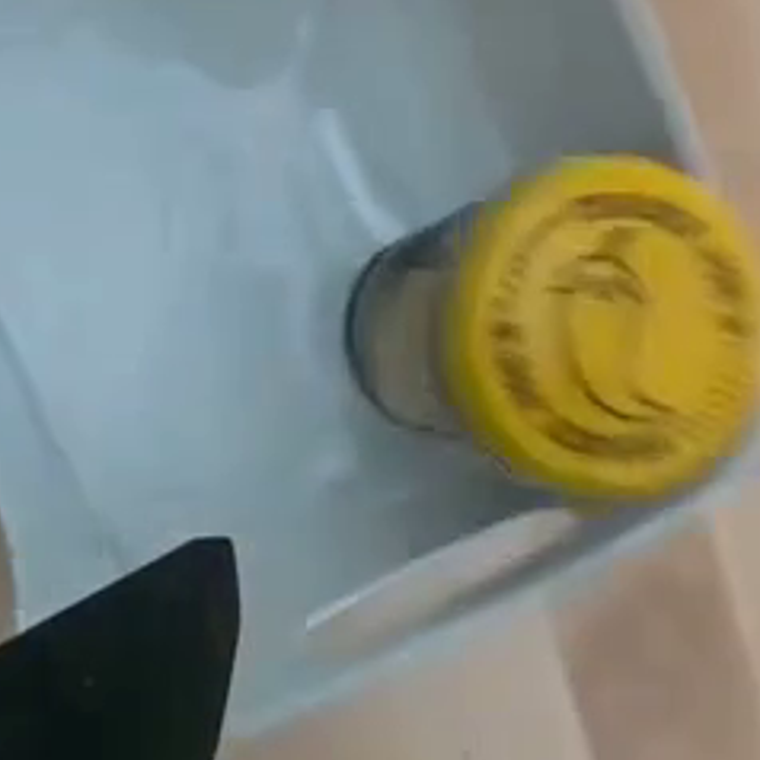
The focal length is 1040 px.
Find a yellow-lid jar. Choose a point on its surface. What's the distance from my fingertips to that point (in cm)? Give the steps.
Where the fingertips would meet: at (554, 587), depth ≈ 10.9 cm
Yellow-lid jar: at (557, 320), depth ≈ 14.3 cm
Ahead = object depth − fingertip depth = 14.3 − 10.9 = 3.4 cm
Right of the fingertips ≈ 0.4 cm
Down from the fingertips ≈ -3.1 cm
Total distance = √(ahead² + right² + down²) = √(3.4² + 0.4² + (-3.1)²) = 4.6 cm
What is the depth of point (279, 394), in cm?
24.5
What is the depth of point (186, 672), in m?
0.09
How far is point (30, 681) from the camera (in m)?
0.07
